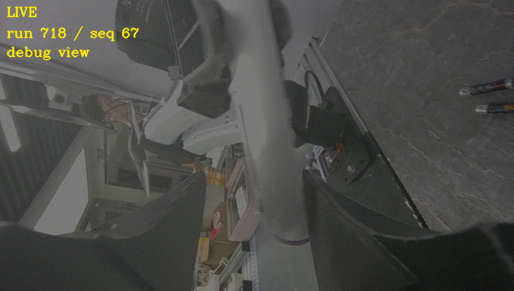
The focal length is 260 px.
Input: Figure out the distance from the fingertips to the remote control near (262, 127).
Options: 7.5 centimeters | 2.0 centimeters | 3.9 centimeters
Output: 3.9 centimeters
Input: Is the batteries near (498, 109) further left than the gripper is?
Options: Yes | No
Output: No
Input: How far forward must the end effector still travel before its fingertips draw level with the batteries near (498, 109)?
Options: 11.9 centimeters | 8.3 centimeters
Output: 8.3 centimeters
